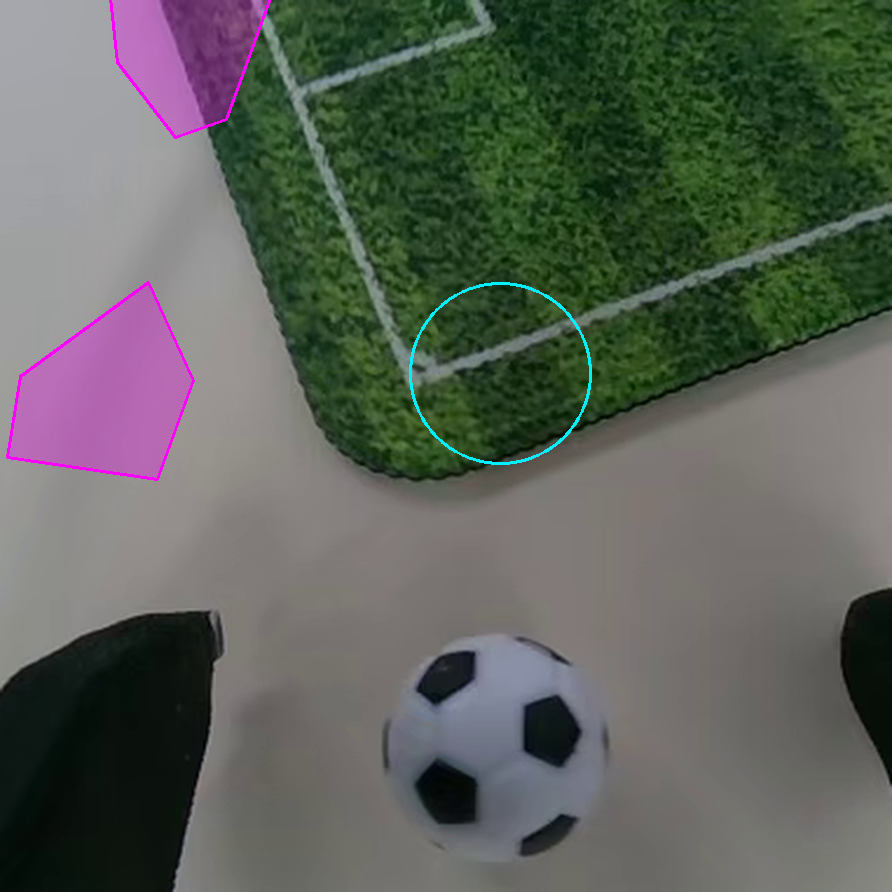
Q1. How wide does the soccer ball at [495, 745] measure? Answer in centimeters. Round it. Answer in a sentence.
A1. From the image, the width of the soccer ball at [495, 745] is estimated at 2 centimeters.

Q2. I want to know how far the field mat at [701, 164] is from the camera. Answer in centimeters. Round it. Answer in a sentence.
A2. The depth of the field mat at [701, 164] is 12 centimeters.

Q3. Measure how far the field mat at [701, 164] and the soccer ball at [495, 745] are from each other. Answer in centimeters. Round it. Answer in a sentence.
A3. The distance of the field mat at [701, 164] from the soccer ball at [495, 745] is about 8 centimeters.

